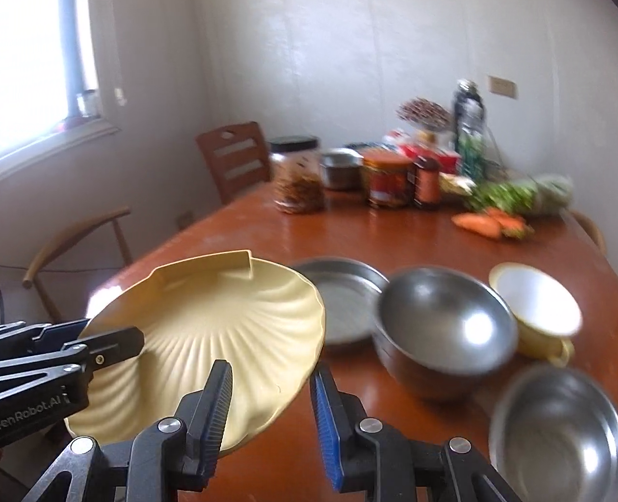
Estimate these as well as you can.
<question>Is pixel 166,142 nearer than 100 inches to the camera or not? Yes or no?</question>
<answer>yes</answer>
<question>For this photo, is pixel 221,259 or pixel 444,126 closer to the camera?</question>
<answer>pixel 221,259</answer>
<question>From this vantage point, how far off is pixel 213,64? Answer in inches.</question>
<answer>51.3 inches</answer>
